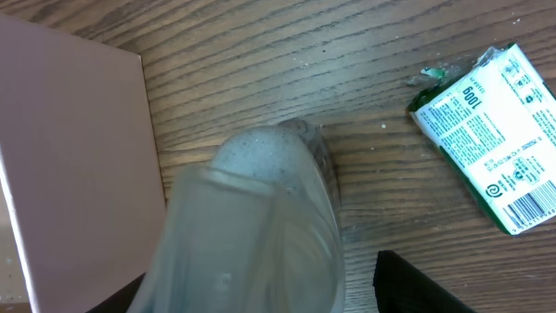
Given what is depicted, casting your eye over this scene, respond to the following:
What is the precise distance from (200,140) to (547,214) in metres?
0.204

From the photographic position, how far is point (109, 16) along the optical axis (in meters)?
0.210

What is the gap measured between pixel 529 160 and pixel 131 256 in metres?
0.222

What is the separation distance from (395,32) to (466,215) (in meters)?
0.120

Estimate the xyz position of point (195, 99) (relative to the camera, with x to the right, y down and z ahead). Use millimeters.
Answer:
(-56, -39, 206)

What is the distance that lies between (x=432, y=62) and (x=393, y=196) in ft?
0.276

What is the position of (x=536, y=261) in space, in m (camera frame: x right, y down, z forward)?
(0.158, 0.064, 0.181)

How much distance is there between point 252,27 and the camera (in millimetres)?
193

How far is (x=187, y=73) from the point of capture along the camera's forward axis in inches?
8.07

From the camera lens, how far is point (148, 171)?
203 mm

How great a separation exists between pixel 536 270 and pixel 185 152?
0.237 m

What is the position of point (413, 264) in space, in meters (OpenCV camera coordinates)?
(0.088, 0.070, 0.195)

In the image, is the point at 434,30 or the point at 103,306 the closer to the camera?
the point at 103,306

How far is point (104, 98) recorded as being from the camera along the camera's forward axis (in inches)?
6.75

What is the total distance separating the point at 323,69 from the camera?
0.189 meters

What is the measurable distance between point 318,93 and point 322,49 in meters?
0.027

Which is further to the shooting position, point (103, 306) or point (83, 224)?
point (83, 224)

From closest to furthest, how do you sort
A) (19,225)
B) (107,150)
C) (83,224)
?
(19,225) < (83,224) < (107,150)

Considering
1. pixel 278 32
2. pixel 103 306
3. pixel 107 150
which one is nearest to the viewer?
pixel 103 306

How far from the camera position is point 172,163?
21.6 centimetres

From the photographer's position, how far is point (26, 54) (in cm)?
12.9

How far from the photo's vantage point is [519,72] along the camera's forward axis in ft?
0.474

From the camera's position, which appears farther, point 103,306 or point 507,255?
point 507,255
